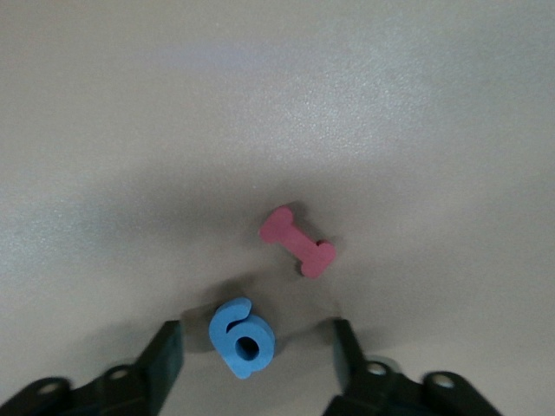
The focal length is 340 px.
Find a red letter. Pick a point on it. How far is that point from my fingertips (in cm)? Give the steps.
Where the fingertips would meet: at (257, 331), depth: about 16.4 cm
Red letter: at (297, 242), depth: about 14.0 cm
Ahead = object depth - fingertip depth = 14.0 - 16.4 = -2.4 cm
Right of the fingertips: about 1.8 cm
Down from the fingertips: about -4.6 cm
Straight-line distance = sqrt(ahead^2 + right^2 + down^2) = sqrt((-2.4)^2 + 1.8^2 + (-4.6)^2) = 5.5 cm
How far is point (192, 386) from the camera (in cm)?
15.8
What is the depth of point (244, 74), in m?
0.137
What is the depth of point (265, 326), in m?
0.150
